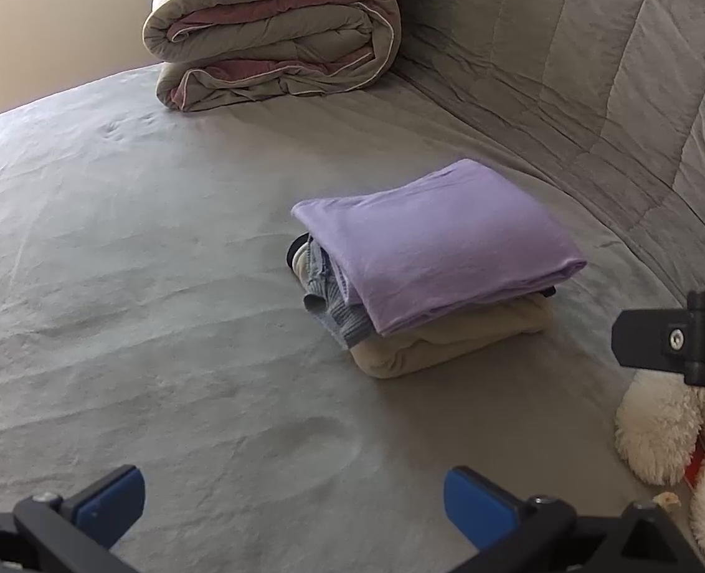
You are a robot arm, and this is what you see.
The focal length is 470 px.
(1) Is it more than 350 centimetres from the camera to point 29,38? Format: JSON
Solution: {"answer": false}
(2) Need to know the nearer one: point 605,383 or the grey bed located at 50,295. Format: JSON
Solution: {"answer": "point 605,383"}
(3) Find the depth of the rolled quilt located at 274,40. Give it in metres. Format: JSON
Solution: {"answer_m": 0.824}
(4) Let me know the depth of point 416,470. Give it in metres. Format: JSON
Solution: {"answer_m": 0.319}
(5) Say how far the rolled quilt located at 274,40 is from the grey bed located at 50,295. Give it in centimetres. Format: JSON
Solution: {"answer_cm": 65.3}
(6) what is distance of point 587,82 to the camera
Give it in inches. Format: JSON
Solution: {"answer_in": 23.0}
